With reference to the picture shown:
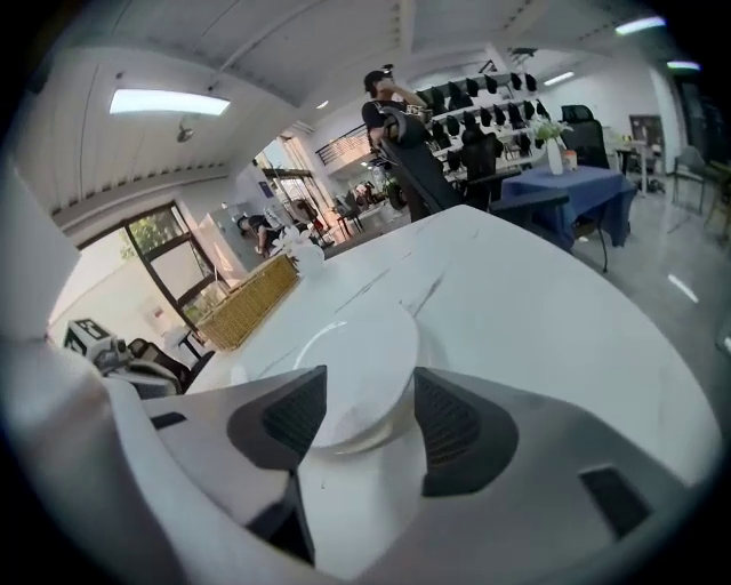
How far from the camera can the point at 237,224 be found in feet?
7.303

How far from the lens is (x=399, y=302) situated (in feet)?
0.695

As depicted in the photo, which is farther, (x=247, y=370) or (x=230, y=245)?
(x=230, y=245)

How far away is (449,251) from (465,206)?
0.826 feet

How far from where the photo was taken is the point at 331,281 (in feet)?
1.235

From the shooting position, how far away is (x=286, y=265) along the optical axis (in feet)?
1.669

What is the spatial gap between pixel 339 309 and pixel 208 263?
3.296 m

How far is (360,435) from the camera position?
0.097 metres

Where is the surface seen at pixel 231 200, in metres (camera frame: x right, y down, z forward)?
(-2.614, -1.627, 2.576)

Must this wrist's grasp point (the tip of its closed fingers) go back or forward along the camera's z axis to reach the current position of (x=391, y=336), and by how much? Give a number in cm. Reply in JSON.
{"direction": "forward", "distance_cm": 6.1}

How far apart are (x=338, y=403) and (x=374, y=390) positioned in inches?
1.29

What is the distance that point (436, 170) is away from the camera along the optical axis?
72.8cm

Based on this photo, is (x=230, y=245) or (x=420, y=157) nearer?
(x=420, y=157)

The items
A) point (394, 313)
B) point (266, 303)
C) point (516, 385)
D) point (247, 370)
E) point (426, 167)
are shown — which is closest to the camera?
point (516, 385)

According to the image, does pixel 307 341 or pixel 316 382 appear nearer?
pixel 316 382

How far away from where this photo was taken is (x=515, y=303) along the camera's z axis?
0.129 m

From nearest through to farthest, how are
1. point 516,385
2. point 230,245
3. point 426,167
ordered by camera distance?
point 516,385
point 426,167
point 230,245

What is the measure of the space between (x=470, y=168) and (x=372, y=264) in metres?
2.004

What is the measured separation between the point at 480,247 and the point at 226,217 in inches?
123.18

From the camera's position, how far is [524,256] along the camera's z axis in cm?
16.7

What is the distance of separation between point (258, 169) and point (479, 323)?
5155mm

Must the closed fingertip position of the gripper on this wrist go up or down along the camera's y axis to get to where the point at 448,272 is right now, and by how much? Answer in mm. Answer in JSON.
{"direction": "up", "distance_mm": 71}

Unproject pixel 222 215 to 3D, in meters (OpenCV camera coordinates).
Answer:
(-2.191, -1.056, 2.017)

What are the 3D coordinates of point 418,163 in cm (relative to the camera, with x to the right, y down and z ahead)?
(19.5, -47.5, 57.7)

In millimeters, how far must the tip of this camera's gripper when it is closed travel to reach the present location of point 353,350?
70

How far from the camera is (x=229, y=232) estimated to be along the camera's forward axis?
208.9 cm

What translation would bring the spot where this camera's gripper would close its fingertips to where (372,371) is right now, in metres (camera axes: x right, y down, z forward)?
(0.011, 0.022, 0.035)
